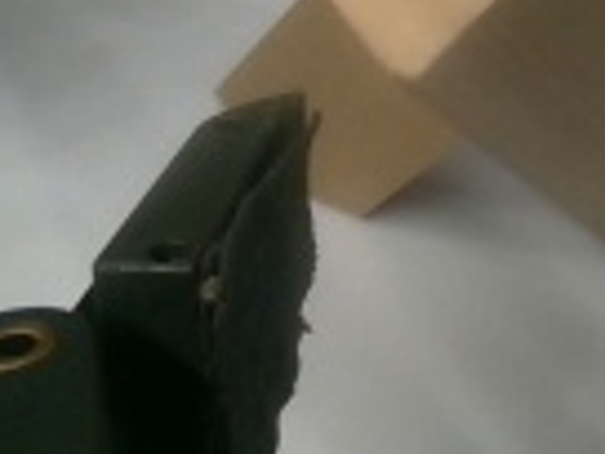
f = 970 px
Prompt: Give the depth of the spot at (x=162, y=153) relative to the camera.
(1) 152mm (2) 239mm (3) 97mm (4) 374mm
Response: (2) 239mm

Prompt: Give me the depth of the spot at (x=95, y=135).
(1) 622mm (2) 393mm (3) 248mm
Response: (3) 248mm

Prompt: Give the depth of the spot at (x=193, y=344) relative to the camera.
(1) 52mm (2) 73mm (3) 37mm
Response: (2) 73mm

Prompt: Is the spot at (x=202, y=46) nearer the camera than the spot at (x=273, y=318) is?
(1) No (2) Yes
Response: (1) No

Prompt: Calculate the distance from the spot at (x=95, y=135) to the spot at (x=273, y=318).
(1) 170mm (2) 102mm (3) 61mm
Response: (1) 170mm

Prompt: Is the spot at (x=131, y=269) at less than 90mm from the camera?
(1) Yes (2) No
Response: (1) Yes

